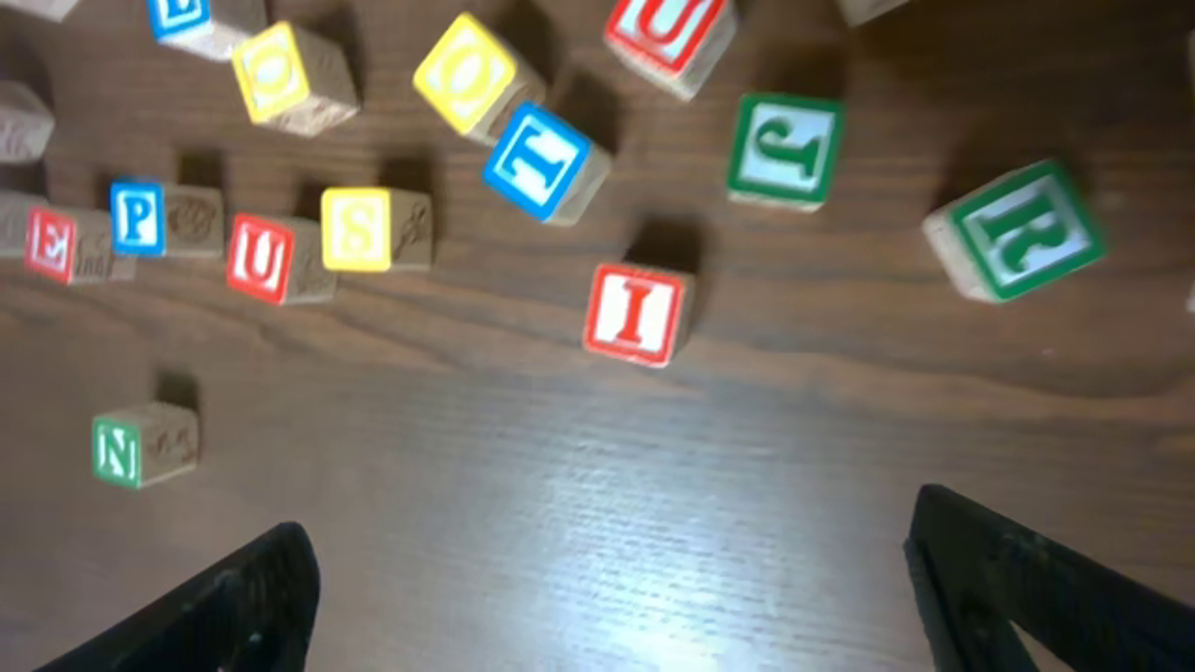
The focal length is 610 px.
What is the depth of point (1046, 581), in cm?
6.6
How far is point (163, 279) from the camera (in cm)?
29.8
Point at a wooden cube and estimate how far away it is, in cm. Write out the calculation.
Position in the image: (142, 435)
Endpoints: (146, 406), (146, 486)
Apparent size = 486 - 406 = 80 px
Actual size: about 3.8 cm
Depth = focal length * actual size / apparent size = 610 * 3.8 / 80 = 29.0 cm
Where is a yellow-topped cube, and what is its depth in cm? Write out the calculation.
Position in the image: (475, 81)
Endpoints: (437, 43), (508, 114)
Apparent size = sqrt((508 - 437)^2 + (114 - 43)^2) = 100 px
Actual size: about 3.4 cm
Depth = focal length * actual size / apparent size = 610 * 3.4 / 100 = 20.7 cm
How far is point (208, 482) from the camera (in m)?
0.306
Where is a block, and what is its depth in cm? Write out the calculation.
Position in the image: (288, 64)
Endpoints: (243, 96), (346, 62)
Apparent size = sqrt((346 - 243)^2 + (96 - 62)^2) = 108 px
Actual size: about 4.2 cm
Depth = focal length * actual size / apparent size = 610 * 4.2 / 108 = 23.7 cm
